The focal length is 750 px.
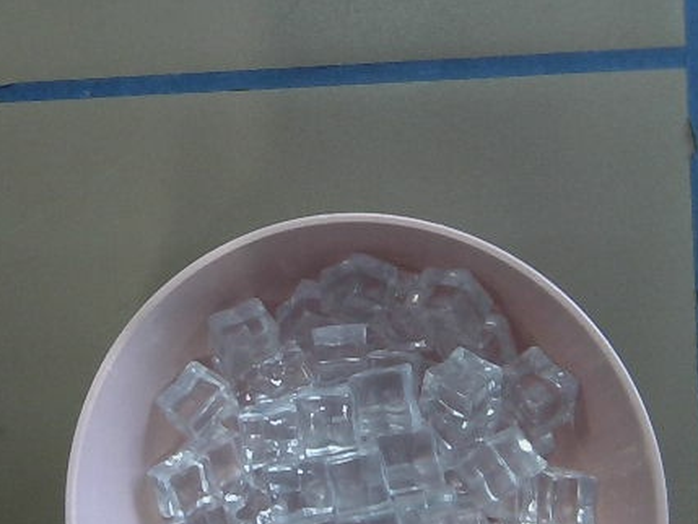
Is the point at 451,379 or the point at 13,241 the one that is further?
the point at 13,241

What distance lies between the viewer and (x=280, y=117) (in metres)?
0.369

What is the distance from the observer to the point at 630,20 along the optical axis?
1.190 feet

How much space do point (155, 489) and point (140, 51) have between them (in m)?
0.214

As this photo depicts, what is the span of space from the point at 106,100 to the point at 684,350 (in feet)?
0.982

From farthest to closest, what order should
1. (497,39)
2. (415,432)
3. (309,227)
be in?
(497,39) → (415,432) → (309,227)

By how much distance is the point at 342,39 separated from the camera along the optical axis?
0.371m

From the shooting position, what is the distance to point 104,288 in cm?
36.6

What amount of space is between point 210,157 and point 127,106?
5.1 centimetres

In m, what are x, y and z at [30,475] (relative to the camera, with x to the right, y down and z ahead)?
(-0.157, 0.105, 0.358)

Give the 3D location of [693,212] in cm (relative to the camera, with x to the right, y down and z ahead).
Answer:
(15.5, -2.2, 35.1)

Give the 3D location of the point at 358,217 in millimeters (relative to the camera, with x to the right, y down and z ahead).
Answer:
(3, -15, 261)

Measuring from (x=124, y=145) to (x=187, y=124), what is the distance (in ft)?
0.111

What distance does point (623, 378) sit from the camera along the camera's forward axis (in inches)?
9.89

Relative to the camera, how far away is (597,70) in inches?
14.22

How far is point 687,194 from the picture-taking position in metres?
0.352

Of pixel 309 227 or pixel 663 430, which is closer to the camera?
pixel 309 227

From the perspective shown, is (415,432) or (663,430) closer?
(415,432)

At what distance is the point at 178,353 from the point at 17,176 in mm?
145

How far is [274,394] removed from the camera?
1.007 ft

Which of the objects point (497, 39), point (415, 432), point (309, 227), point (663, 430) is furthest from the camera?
point (497, 39)

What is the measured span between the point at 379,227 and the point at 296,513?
0.392ft

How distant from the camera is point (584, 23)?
36.4cm
